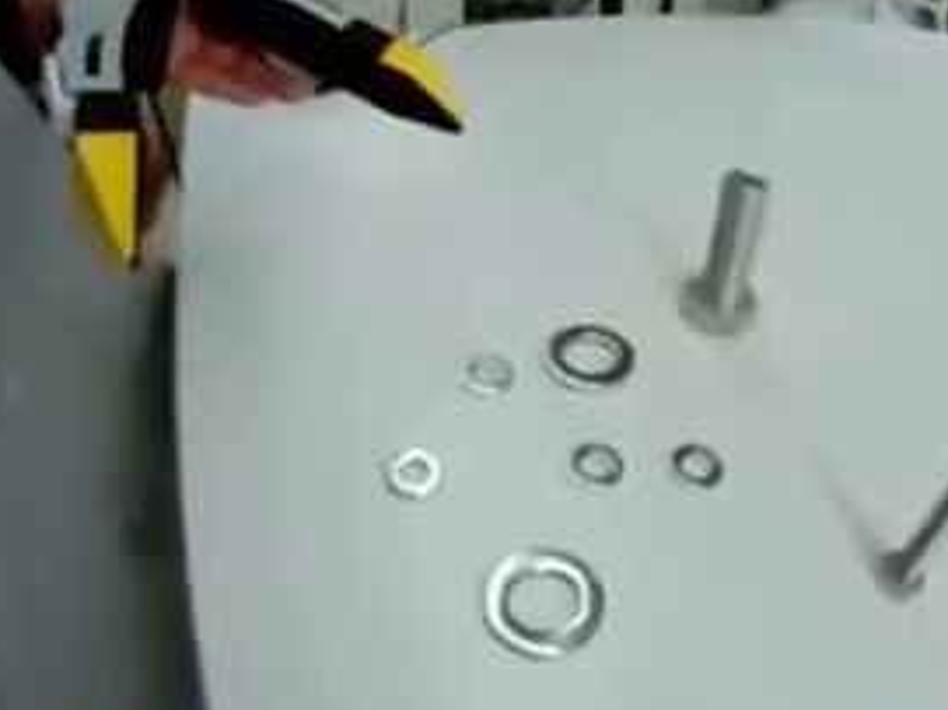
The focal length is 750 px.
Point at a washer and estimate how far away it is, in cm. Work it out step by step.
Pixel: (533, 564)
Edges: (484, 605), (603, 605)
Apparent size = 603 − 484 = 119 px
Actual size ≈ 3.6 cm
Depth = focal length × actual size / apparent size = 750 × 3.6 / 119 = 22.7 cm
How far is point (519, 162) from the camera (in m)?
0.40
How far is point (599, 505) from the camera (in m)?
0.24
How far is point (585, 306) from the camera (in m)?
0.31
